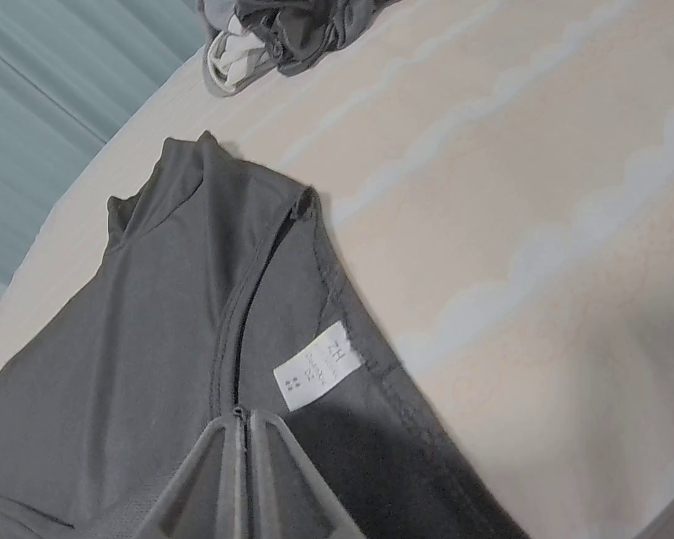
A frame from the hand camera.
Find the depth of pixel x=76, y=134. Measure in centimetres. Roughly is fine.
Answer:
roughly 117 centimetres
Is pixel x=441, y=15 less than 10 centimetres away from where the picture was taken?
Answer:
no
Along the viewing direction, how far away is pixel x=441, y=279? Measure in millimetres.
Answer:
roughly 118 millimetres
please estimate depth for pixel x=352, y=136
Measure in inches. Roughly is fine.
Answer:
roughly 7 inches
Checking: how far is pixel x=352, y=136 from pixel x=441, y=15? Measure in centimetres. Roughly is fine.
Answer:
roughly 14 centimetres
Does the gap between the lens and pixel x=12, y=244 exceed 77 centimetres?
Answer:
yes
